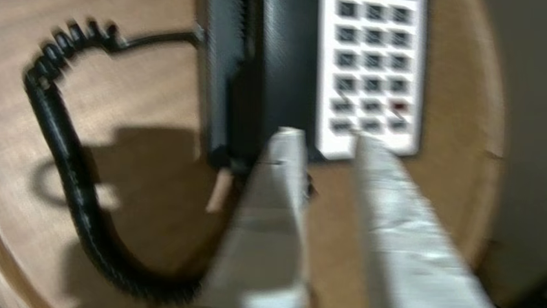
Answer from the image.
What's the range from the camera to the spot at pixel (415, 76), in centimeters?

Approx. 27.0 cm

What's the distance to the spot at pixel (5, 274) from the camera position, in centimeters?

Approx. 21.9 cm

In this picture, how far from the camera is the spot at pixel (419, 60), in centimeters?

Approx. 26.9 cm

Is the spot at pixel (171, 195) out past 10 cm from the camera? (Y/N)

Y

